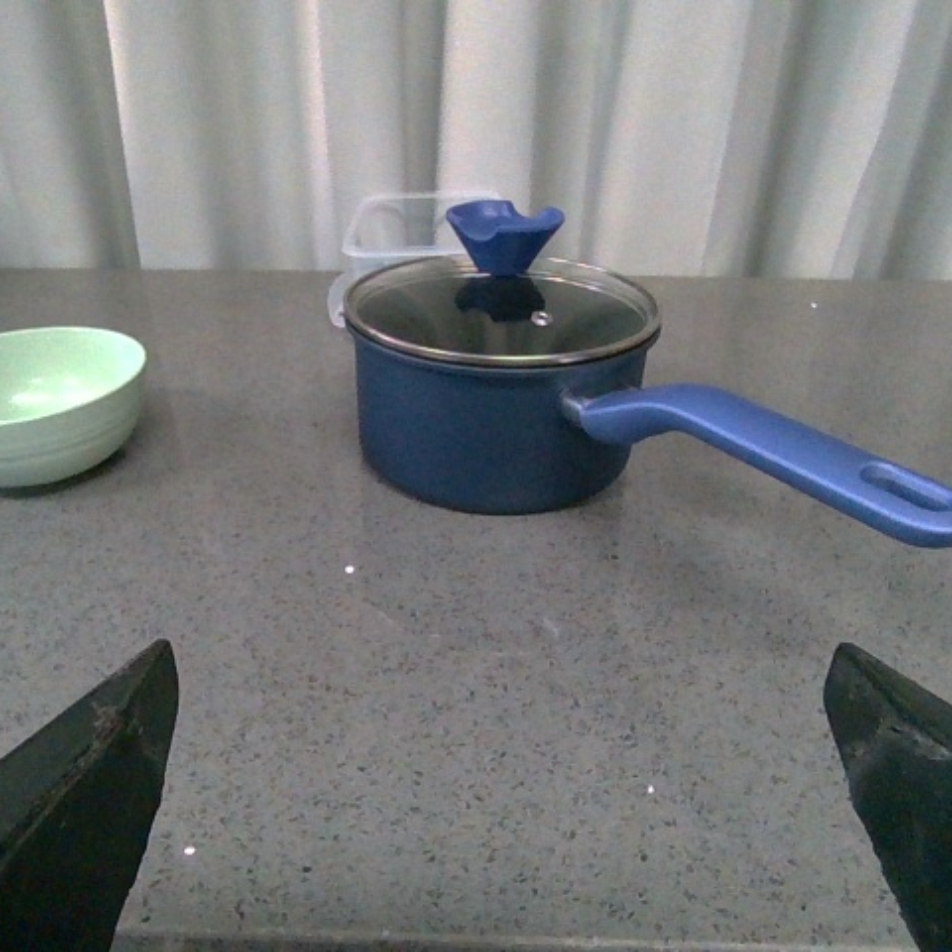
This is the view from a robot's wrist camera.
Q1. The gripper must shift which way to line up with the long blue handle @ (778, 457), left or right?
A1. right

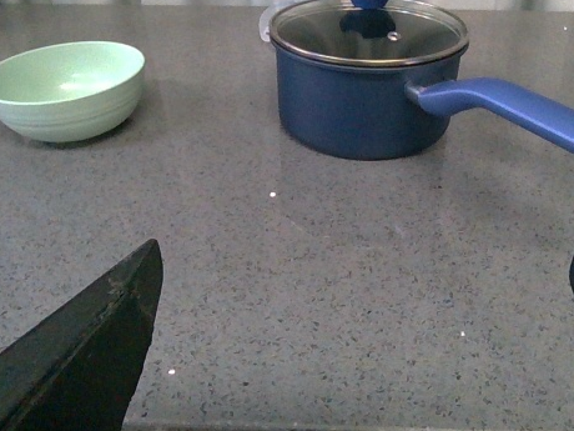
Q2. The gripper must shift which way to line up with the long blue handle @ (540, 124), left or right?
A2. right

